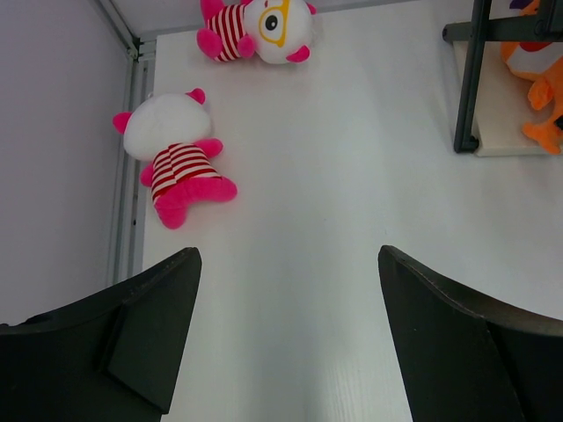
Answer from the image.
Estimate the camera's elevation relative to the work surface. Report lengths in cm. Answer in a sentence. It's 46.7cm up.
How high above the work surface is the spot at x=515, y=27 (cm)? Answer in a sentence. It's 17.6cm up.
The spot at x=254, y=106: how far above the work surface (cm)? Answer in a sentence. It's 0.0cm up.
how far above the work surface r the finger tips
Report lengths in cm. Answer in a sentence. The tips are 32.1cm up.
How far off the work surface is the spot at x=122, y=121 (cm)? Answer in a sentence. Its height is 6.2cm.
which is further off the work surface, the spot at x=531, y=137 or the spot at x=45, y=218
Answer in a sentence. The spot at x=45, y=218 is higher.
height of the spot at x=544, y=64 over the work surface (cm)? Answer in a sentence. Its height is 7.8cm.
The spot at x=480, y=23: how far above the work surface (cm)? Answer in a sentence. Its height is 13.4cm.
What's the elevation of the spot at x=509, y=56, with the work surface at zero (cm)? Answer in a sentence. It's 3.8cm up.
